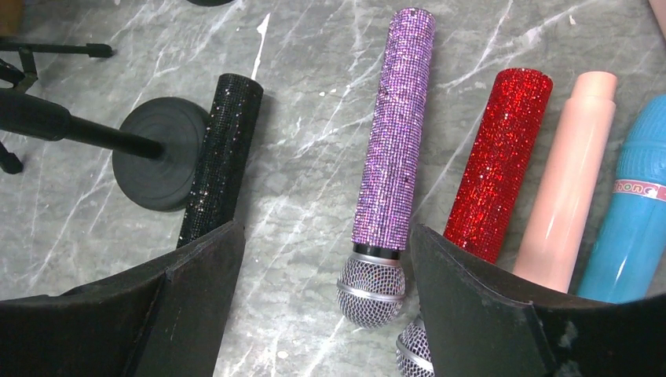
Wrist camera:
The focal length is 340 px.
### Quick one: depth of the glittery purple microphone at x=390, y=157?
24.4 cm.

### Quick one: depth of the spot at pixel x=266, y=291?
29.6 cm.

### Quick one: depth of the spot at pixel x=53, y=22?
37.7 cm.

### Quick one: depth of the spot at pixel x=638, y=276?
21.0 cm.

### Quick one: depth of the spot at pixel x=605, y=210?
24.7 cm.

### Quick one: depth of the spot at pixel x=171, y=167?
30.5 cm.

